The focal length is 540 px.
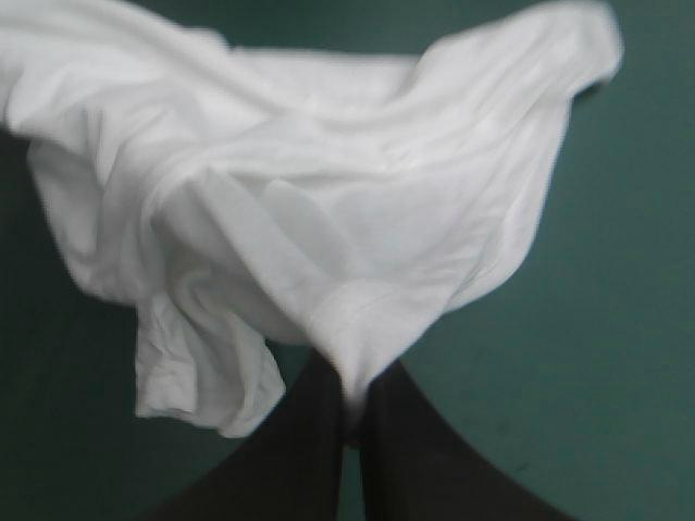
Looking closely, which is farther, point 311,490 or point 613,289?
point 613,289

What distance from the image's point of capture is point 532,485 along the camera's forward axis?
31.3 centimetres

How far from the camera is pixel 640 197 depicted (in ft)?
1.12

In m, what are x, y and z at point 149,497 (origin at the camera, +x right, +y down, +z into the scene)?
(-0.107, 0.128, 0.299)

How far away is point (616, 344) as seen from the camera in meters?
0.33

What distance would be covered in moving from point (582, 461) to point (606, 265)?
116mm

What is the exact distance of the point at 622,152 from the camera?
1.135ft

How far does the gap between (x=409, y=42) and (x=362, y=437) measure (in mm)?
307

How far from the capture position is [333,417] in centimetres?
8.8

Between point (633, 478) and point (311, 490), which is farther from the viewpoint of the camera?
point (633, 478)

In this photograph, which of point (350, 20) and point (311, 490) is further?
point (350, 20)

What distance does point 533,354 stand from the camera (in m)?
0.33

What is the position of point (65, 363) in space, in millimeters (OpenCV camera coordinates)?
(-158, 58, 308)

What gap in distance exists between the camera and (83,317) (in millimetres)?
311

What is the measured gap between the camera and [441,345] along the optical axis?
323 mm

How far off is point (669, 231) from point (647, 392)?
10.0 cm

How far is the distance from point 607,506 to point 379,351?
27.3 centimetres

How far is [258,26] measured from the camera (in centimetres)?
34.8

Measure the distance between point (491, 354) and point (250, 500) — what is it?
0.28 metres

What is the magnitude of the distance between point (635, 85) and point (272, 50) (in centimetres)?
24.0

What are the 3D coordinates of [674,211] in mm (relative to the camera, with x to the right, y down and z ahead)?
(207, -31, 342)
